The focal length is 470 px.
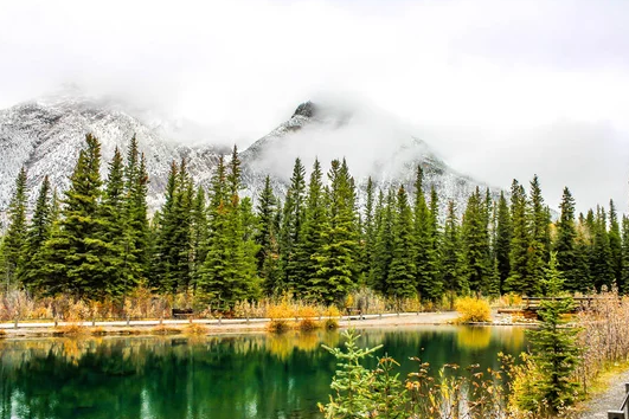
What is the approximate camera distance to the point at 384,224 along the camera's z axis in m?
65.5

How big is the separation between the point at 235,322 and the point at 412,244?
29.7 metres

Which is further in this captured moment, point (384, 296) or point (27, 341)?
point (384, 296)

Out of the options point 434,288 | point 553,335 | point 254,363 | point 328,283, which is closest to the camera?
point 553,335

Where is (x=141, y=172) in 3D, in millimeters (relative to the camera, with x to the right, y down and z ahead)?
(-22085, -4750, 60546)

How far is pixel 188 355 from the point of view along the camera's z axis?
28.6 metres

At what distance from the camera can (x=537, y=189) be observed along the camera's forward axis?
7199cm

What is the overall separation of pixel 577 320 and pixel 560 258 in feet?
181

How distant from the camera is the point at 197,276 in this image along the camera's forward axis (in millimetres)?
53632

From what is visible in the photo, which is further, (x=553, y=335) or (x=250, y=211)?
(x=250, y=211)

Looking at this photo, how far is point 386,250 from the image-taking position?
6381 cm

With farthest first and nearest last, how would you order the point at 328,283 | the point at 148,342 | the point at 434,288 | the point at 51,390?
the point at 434,288 → the point at 328,283 → the point at 148,342 → the point at 51,390

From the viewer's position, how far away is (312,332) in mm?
41092

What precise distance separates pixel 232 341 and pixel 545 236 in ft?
173

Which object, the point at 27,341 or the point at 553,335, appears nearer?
the point at 553,335

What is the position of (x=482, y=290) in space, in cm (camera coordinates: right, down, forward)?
(2503, 1208, 6916)

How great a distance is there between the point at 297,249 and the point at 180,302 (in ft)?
48.9

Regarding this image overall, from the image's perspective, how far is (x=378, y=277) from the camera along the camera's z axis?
63919 millimetres

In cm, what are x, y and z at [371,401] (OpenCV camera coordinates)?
(93, 315, 762)

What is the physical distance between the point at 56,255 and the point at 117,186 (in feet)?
33.1

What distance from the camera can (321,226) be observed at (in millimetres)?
55882

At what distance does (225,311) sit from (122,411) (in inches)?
1152

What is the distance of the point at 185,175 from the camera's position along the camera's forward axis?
215 feet
